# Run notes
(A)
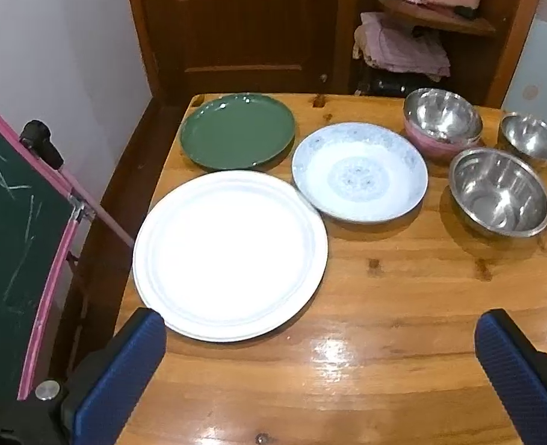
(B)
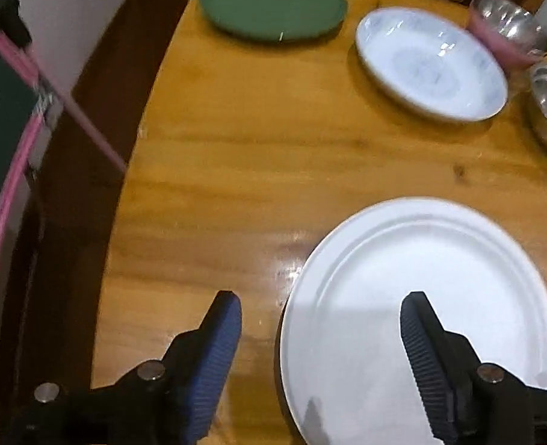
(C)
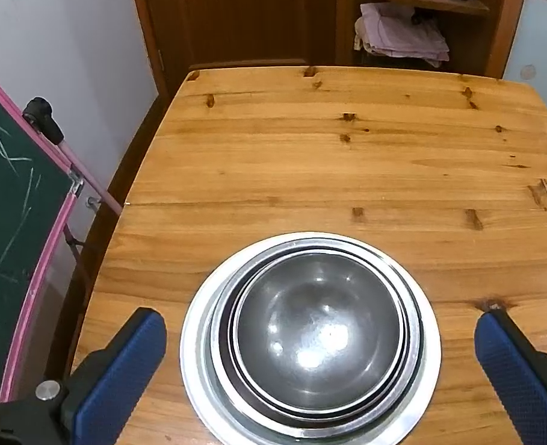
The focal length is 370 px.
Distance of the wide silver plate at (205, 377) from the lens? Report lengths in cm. About 29.9 centimetres
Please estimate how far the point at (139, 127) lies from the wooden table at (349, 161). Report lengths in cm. About 133.5 centimetres
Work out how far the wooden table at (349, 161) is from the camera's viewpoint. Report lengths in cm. About 46.3 centimetres
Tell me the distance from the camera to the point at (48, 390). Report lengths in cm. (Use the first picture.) About 7.1 centimetres
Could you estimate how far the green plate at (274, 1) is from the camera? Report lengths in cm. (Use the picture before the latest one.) About 39.4 centimetres
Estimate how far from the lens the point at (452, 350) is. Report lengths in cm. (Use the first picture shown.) About 34.6 centimetres
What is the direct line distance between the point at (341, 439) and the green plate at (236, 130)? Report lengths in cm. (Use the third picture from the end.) About 45.1 centimetres
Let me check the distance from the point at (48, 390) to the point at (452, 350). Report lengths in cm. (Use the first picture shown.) About 38.0 centimetres
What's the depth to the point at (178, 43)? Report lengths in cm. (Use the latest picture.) About 150.6 centimetres
